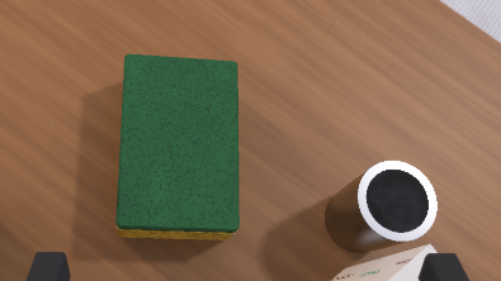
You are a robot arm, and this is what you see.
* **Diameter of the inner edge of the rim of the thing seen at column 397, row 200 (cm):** 3
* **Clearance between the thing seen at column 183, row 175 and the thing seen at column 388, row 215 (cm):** 5
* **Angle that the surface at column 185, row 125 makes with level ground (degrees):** 0
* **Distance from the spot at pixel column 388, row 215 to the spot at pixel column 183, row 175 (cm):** 12
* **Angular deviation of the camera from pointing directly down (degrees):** 23
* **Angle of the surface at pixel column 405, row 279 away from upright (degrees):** 90
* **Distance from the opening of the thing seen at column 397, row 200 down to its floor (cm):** 5
